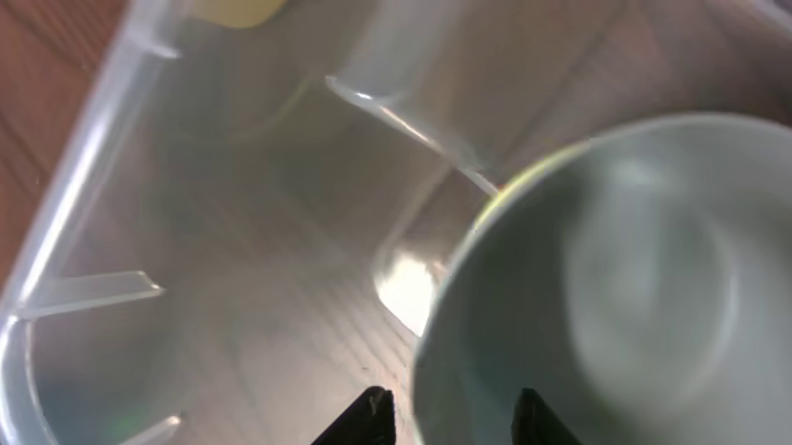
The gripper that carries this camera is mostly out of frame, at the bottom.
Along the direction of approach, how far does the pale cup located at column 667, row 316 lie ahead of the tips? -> 68 mm.
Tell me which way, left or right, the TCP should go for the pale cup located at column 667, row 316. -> Right.
